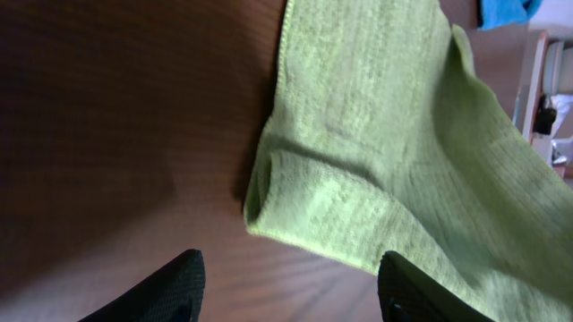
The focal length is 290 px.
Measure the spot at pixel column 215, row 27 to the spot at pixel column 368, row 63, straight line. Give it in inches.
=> Roughly 4.6 inches.
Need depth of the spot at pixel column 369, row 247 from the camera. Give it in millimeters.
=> The camera is 178 millimeters from the spot at pixel column 369, row 247.
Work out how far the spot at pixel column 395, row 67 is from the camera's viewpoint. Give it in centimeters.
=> It's roughly 22.5 centimeters from the lens.
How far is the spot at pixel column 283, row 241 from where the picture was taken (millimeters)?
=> About 172 millimeters.
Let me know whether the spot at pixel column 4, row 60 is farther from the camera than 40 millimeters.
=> yep
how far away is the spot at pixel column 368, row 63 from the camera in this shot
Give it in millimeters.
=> Estimated at 200 millimeters.
